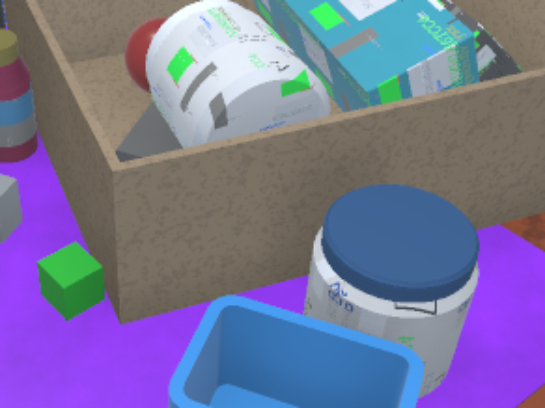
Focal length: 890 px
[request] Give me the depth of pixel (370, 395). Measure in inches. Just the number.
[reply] 18.6
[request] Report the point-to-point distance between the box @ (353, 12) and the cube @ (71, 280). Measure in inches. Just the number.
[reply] 10.3
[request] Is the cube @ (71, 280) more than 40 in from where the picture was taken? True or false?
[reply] false
